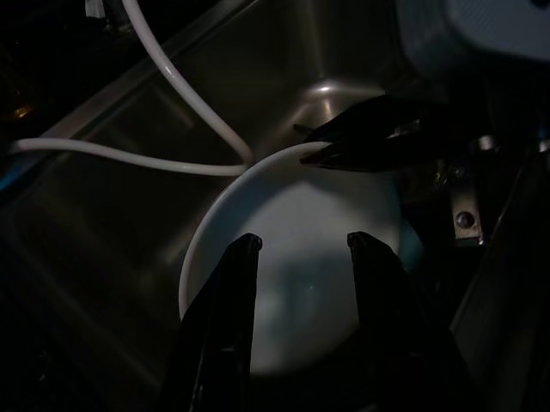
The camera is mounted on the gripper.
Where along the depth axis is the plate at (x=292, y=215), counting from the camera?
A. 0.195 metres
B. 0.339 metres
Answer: A
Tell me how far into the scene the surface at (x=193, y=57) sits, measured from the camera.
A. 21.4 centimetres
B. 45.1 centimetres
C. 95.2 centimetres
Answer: B
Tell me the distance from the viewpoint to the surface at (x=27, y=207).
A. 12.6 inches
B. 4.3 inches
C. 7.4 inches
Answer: A
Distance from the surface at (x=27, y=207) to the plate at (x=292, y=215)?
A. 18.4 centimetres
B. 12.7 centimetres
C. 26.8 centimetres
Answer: C
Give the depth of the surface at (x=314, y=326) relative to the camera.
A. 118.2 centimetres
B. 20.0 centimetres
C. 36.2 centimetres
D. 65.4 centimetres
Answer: B
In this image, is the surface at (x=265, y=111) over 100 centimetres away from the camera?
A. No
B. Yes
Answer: A
